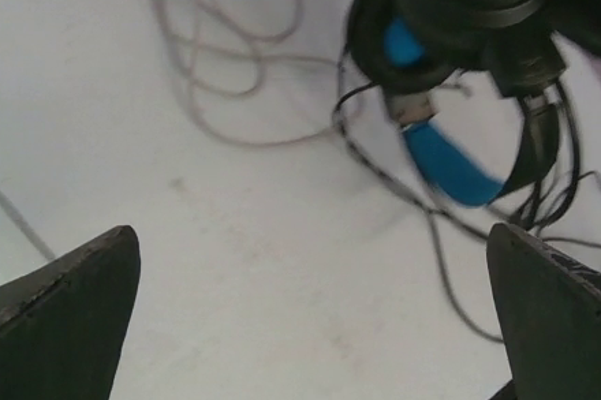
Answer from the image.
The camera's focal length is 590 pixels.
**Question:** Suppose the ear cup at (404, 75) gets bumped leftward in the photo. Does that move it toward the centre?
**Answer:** yes

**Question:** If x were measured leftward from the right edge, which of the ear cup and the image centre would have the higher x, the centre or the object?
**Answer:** the centre

